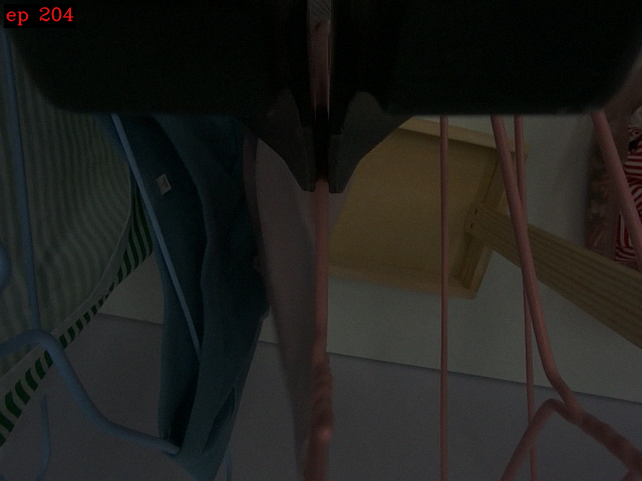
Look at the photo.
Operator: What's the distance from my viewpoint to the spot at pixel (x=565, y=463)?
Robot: approx. 21.4in
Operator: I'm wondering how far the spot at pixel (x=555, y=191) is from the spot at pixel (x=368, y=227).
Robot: approx. 11.2in
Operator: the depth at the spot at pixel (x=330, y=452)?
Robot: approx. 19.1in
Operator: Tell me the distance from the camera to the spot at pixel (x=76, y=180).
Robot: approx. 10.8in
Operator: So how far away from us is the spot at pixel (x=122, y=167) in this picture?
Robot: approx. 11.7in
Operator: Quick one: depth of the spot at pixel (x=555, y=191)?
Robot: approx. 23.1in
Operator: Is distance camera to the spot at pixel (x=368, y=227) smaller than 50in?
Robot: yes
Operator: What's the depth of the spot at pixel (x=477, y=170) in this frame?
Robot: approx. 22.5in
